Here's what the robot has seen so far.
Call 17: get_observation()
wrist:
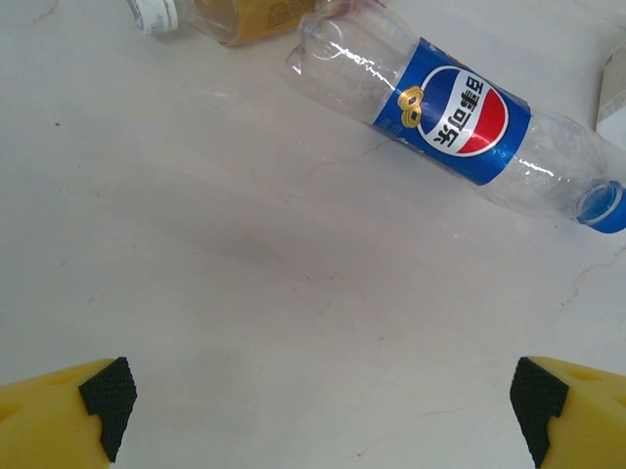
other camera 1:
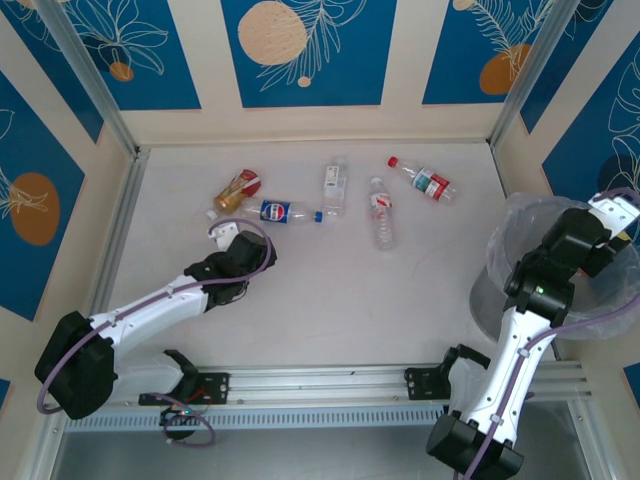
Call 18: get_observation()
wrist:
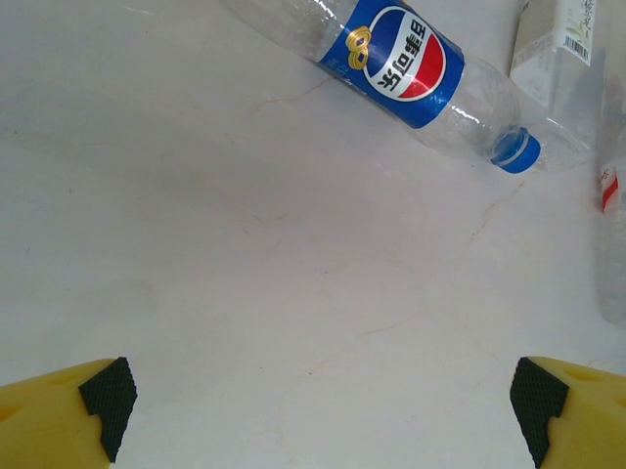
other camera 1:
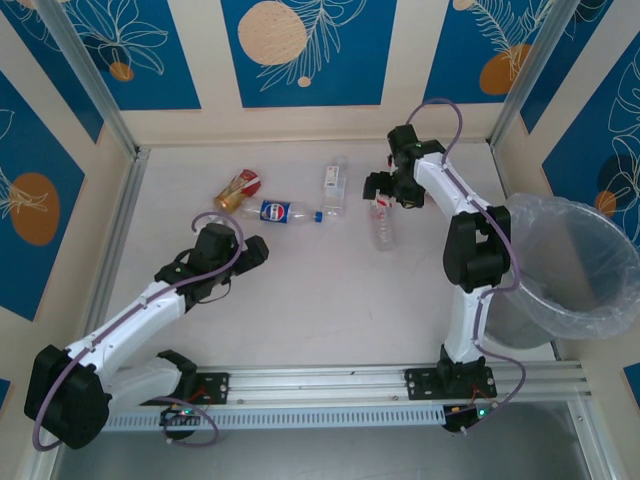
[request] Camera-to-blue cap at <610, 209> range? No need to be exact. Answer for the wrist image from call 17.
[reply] 23 centimetres.
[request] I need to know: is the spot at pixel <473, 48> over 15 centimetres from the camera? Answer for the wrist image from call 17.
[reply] Yes.
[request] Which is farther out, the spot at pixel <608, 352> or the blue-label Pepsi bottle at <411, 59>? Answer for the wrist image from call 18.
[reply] The spot at pixel <608, 352>.
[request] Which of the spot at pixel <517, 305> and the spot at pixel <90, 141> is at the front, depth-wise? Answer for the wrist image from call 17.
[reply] The spot at pixel <90, 141>.
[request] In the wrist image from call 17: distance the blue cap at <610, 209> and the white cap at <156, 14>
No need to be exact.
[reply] 28 centimetres.
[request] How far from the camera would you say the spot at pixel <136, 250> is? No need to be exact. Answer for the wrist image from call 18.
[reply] 19 centimetres.
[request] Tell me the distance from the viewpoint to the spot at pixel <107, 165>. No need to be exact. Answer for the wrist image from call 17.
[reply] 20 centimetres.
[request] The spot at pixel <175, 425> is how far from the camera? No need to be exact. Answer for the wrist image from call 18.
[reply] 18 centimetres.
